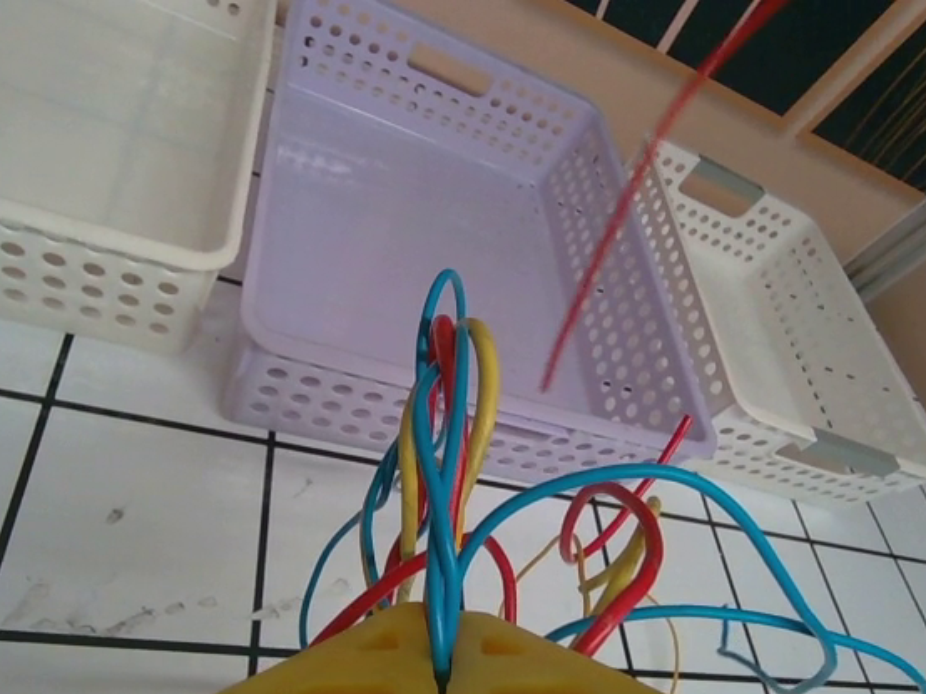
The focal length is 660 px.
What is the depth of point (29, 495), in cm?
26.4
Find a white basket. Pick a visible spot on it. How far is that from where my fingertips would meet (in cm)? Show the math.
Where the fingertips would meet: pixel (436, 646), depth ≈ 9.4 cm
White basket: pixel (766, 291), depth ≈ 64.1 cm
Ahead = object depth - fingertip depth = 64.1 - 9.4 = 54.7 cm
Right of the fingertips ≈ 33.0 cm
Down from the fingertips ≈ -14.5 cm
Total distance = √(ahead² + right² + down²) = √(54.7² + 33.0² + (-14.5)²) = 65.5 cm
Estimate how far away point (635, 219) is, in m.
0.45
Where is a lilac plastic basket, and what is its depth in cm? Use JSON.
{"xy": [401, 176], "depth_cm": 49.6}
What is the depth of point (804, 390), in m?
0.57
